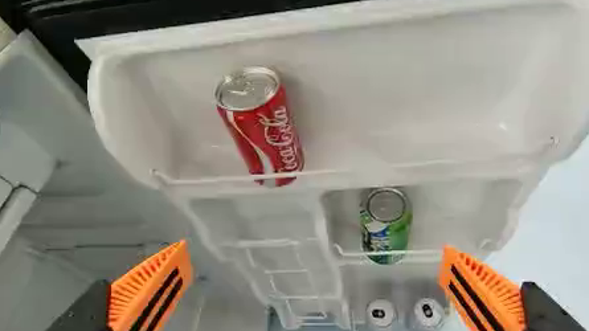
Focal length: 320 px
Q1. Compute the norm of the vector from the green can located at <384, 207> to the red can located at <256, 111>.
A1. 8.2 inches.

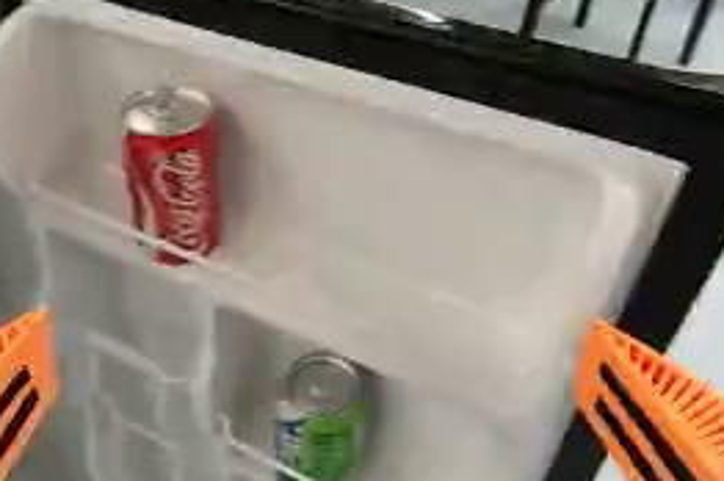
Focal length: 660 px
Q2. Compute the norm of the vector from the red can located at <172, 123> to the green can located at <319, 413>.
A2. 8.5 inches.

